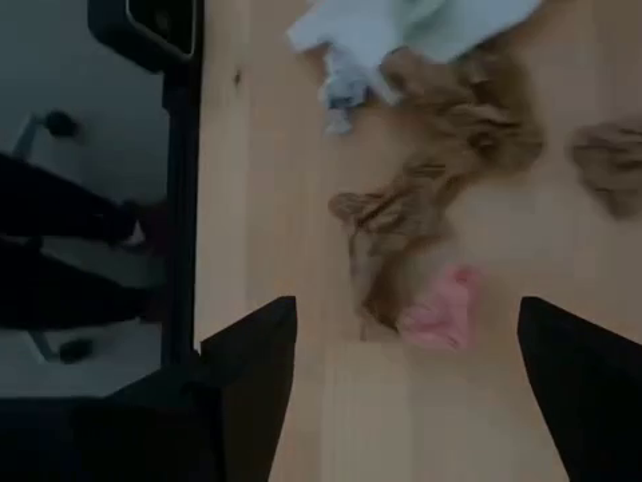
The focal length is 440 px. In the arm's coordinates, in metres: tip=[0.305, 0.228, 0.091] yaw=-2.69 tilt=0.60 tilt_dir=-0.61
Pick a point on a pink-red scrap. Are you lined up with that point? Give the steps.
Pink-red scrap: pixel (444, 311)
Spot straight below the gripper: (449, 315)
Gap right in the picture ≈ -0.002 m
Gap up in the picture ≈ 0.002 m
Picture right, in the arm's axes = (cos(yaw), sin(yaw)) = (cos(-2.69), sin(-2.69)) = (-0.900, -0.436)
Picture up, in the arm's axes = (-sin(yaw), cos(yaw)) = (0.436, -0.900)
Move = gap right × picture right + gap up × picture up = -0.002 × (-0.900, -0.436) + 0.002 × (0.436, -0.900) = (0.003, -0.001) m
Target = tip + move = (0.305, 0.228) + (0.003, -0.001) = (0.308, 0.227) m
Distance to move = √(0.003² + (-0.001)²) = 0.003 m
Lined up (within 0.02 m)? 0.003 < 0.02, so yes
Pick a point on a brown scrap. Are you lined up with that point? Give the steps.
Brown scrap: pixel (392, 229)
Spot straight below the gripper: (449, 315)
Gap right in the picture ≈ -0.026 m
Gap up in the picture ≈ 0.039 m
Picture right, in the arm's axes = (cos(yaw), sin(yaw)) = (cos(-2.69), sin(-2.69)) = (-0.900, -0.436)
Picture up, in the arm's axes = (-sin(yaw), cos(yaw)) = (0.436, -0.900)
Move = gap right × picture right + gap up × picture up = -0.026 × (-0.900, -0.436) + 0.039 × (0.436, -0.900) = (0.040, -0.024) m
Target = tip + move = (0.305, 0.228) + (0.040, -0.024) = (0.345, 0.204) m
Distance to move = √(0.040² + (-0.024)²) = 0.047 m
Lined up (within 0.02 m)? 0.047 ≥ 0.02, so no
